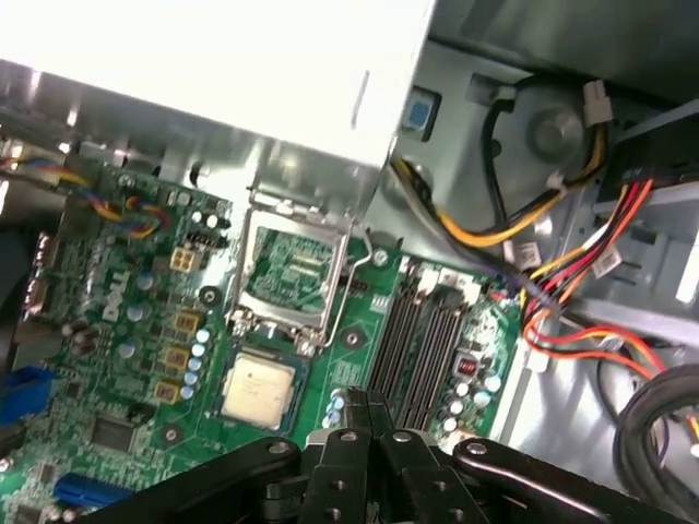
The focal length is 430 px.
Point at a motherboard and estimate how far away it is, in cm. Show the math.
Position in the image: (170, 373)
Opposite edges: (60, 343), (491, 427)
Span in the image = √((491 - 60)² + (427 - 343)²) = 439 px
Actual span ≈ 22.5 cm
Depth = focal length · actual span / span in the image = 430 · 22.5 / 439 = 22.0 cm
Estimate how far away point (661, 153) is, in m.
0.18
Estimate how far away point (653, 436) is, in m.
0.21
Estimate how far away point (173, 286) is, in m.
0.22
